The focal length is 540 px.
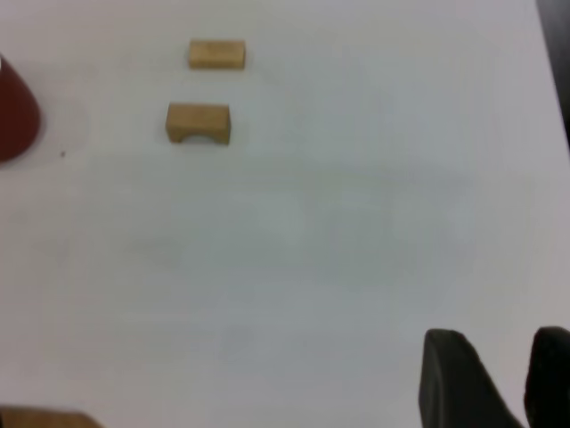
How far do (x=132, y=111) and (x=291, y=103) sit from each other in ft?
0.56

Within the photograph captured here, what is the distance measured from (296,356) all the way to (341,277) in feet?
0.28

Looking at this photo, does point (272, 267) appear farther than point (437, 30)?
No

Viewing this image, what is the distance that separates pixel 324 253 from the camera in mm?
513

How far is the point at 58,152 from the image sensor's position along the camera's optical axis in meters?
0.55

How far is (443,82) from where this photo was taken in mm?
612

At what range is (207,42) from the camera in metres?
0.61

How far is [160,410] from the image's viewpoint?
17.51 inches

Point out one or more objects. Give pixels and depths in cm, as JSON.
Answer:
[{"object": "red cup", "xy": [13, 111], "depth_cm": 52.3}]

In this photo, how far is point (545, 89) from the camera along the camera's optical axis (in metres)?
0.61

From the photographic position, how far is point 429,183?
1.812 ft

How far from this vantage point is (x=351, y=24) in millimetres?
645

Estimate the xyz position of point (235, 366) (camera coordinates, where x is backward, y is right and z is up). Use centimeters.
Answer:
(-46.2, -3.8, -12.6)

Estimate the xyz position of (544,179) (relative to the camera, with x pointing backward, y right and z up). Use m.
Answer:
(-0.559, 0.270, 0.040)

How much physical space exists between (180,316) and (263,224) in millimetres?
117

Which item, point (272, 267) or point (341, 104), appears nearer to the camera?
point (272, 267)

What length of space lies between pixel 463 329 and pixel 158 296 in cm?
27.3

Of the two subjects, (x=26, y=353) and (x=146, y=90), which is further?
(x=146, y=90)
